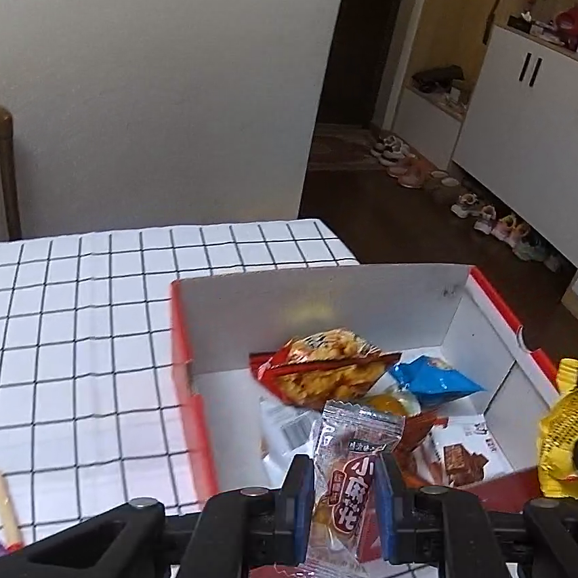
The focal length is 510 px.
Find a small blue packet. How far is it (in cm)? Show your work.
Location: (429, 379)
Opposite edges: (427, 356), (443, 403)
Apparent span = sqrt((443 - 427)^2 + (403 - 356)^2) = 50 px
Actual span ≈ 4.4 cm
Distance from the camera = focal length * actual span / apparent span = 510 * 4.4 / 50 = 44.9 cm
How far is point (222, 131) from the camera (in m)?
1.19
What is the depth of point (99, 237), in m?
0.56
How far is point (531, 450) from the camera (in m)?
0.41
